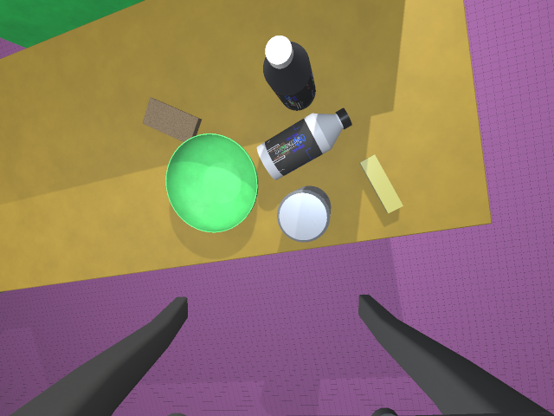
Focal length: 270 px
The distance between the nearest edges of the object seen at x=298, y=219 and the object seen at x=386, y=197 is 71mm.
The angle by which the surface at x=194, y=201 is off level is 35 deg.
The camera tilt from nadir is 14 deg.
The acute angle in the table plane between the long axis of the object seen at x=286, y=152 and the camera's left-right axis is 29 deg.
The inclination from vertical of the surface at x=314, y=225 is 90 deg.
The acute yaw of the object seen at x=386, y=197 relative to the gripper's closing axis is 60 deg.
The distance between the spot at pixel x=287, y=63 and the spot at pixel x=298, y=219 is 193mm.
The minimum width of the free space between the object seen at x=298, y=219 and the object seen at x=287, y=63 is 129mm.
